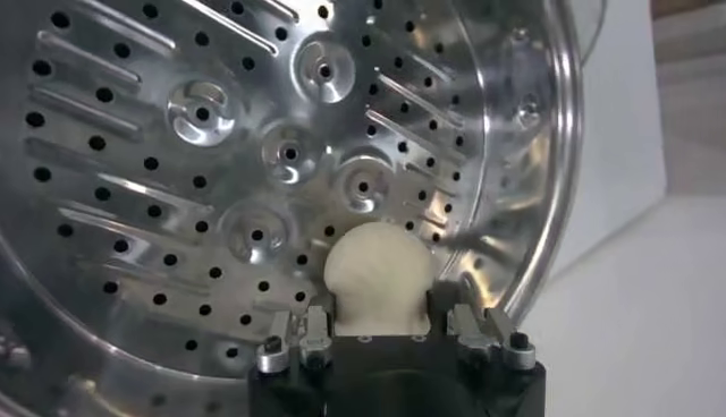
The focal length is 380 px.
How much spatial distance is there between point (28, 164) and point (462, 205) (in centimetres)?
24.6

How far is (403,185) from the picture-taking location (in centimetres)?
25.2

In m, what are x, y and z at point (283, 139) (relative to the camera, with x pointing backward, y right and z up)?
(-0.217, -0.049, 0.042)

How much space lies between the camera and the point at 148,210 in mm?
198

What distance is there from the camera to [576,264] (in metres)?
0.514

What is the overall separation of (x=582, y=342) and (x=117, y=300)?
0.442m

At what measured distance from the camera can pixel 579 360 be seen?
15.64 inches

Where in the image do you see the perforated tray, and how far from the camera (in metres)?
(228, 136), 0.205 metres

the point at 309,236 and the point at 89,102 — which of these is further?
the point at 309,236

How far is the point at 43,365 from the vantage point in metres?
0.169

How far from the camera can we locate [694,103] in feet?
2.986

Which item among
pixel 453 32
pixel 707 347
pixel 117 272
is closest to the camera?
pixel 117 272

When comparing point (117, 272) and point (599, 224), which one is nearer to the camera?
point (117, 272)

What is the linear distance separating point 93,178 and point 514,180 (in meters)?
0.236

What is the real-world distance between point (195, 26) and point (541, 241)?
8.55 inches

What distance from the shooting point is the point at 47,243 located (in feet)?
0.597

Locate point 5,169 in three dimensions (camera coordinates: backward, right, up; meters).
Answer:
(-0.169, -0.164, 0.020)

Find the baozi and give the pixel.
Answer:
(378,271)

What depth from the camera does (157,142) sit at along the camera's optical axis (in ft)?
0.632
